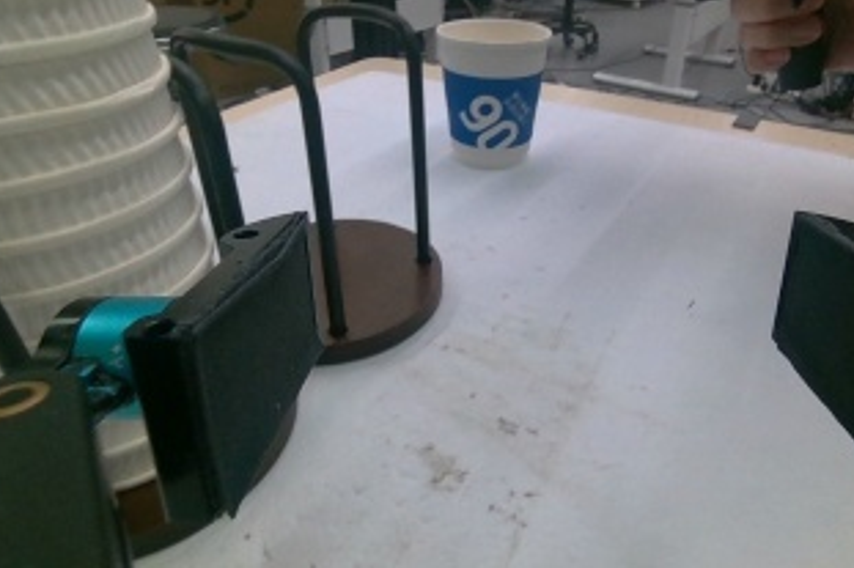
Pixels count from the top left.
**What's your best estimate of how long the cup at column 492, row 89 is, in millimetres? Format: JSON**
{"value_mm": 110}

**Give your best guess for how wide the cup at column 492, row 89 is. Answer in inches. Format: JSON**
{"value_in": 2.5}

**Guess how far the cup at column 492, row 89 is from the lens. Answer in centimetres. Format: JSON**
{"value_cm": 39.5}

